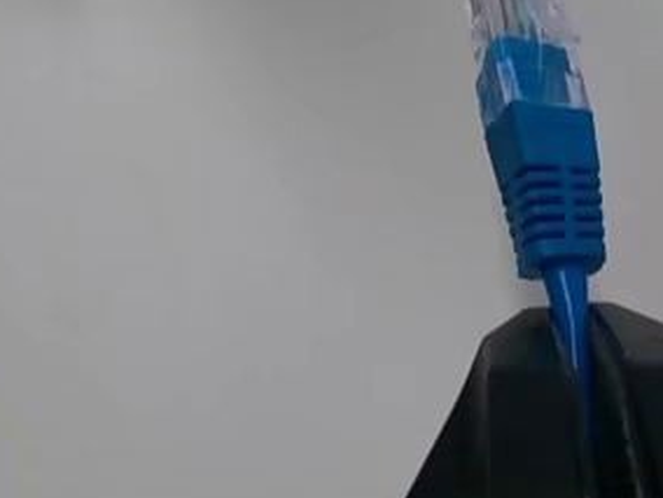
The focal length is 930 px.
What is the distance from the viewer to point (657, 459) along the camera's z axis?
0.215 feet

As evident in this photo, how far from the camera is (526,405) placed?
7.2cm

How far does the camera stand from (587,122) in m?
0.111

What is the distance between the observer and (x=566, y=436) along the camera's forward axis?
2.72 inches

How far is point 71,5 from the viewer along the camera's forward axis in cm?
18.9

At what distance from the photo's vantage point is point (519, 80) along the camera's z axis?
0.112 m

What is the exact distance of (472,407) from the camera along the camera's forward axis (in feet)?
0.248

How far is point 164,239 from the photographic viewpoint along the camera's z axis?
0.162 meters

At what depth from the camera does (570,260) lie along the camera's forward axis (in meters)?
0.102
